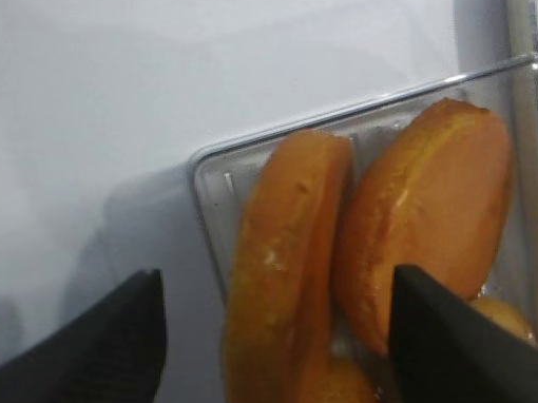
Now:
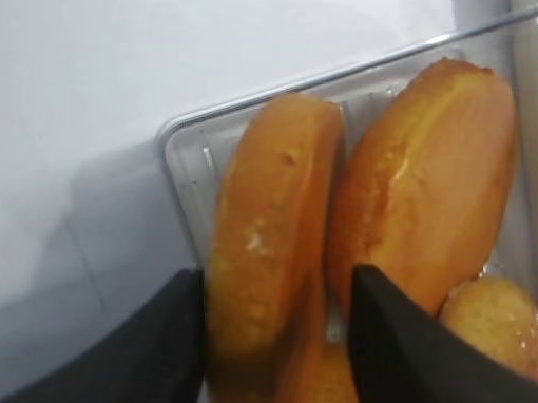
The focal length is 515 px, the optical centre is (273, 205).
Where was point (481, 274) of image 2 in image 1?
[479, 295]
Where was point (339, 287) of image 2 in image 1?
[345, 301]
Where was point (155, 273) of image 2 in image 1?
[178, 286]
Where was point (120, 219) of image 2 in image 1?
[149, 236]
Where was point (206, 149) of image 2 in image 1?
[227, 174]
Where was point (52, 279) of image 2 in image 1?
[86, 288]
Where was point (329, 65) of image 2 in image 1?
[341, 102]
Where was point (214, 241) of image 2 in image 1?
[239, 255]
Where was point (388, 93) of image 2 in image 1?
[395, 126]
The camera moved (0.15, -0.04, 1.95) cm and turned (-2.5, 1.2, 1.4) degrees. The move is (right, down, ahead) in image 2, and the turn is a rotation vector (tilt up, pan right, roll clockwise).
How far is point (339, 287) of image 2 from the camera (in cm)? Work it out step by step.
In image 1: (345, 301)
Lens distortion: small
Without the rotation = (345, 301) rotated by (2.5, -1.2, -1.4) degrees = (336, 276)
Disparity in y = 276 − 287 = -11 px
Pixels from centre = 276 − 205 = 71 px
Depth = (focal length × move down − pixels from centre × move ahead) / disparity = (515 × (-0.04) − 71 × 1.95) / (-11) = (-20.6 − 138.45) / (-11) = -159.05 / (-11) = 14.5 cm
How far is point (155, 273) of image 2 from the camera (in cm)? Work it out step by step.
In image 1: (178, 286)
Lens distortion: small
Without the rotation = (178, 286) rotated by (2.5, -1.2, -1.4) degrees = (169, 266)
Disparity in x = 169 − 155 = 14 px
Pixels from centre = 169 − 273 = -104 px
Depth = (focal length × move right − pixels from centre × move ahead) / disparity = (515 × 0.15 − (-104) × 1.95) / 14 = (77.25 − (-202.8)) / 14 = 280.05 / 14 = 20.0 cm
